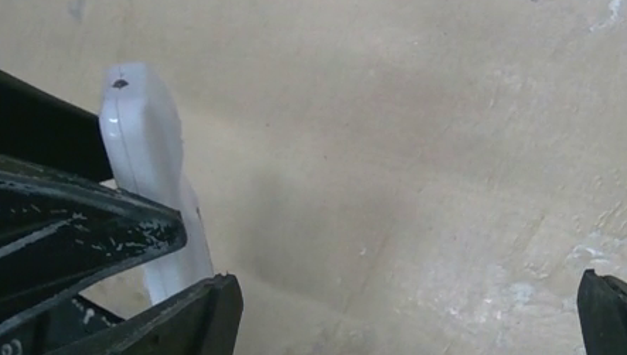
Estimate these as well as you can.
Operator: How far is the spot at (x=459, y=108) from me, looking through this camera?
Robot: 26.6 cm
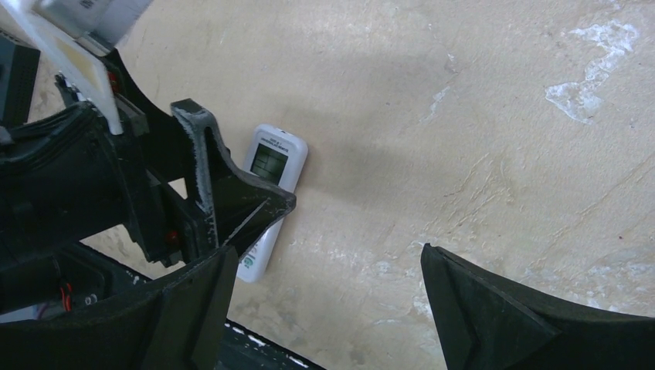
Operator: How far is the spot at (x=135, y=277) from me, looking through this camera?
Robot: 37.4 cm
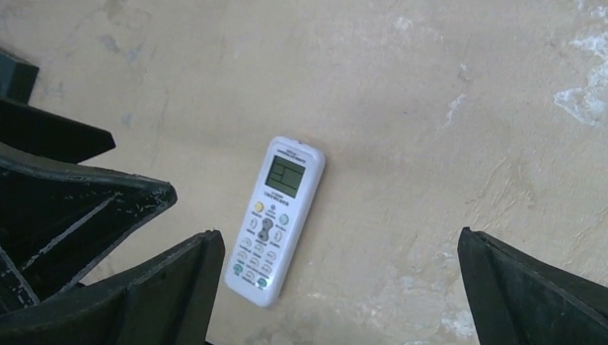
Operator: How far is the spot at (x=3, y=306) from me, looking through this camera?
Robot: 18.3 cm
